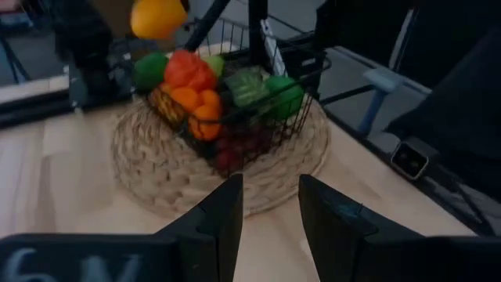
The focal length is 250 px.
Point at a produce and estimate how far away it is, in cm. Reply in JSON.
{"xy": [150, 66], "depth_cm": 37.3}
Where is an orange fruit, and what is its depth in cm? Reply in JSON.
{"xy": [206, 129], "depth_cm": 32.7}
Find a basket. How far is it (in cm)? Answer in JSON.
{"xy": [256, 124], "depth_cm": 33.6}
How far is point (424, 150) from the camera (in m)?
0.34
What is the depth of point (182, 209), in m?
0.32
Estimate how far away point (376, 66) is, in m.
2.55
